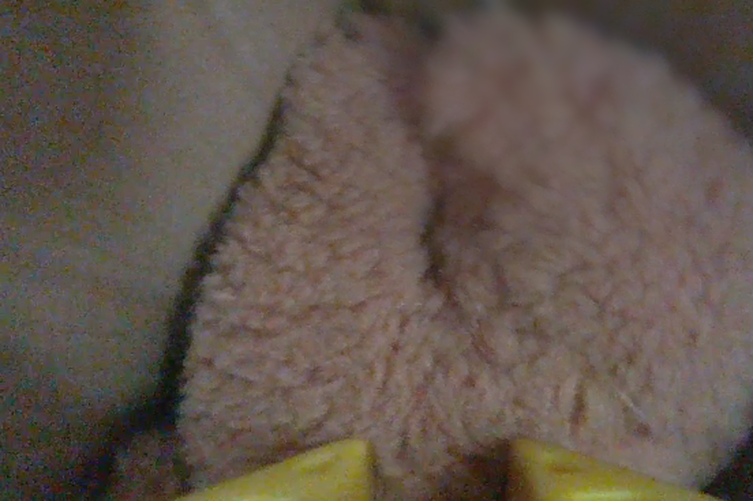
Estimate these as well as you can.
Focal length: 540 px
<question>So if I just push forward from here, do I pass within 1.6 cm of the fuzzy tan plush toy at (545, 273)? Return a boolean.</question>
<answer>False</answer>
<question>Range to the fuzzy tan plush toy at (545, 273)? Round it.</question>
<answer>9 cm</answer>
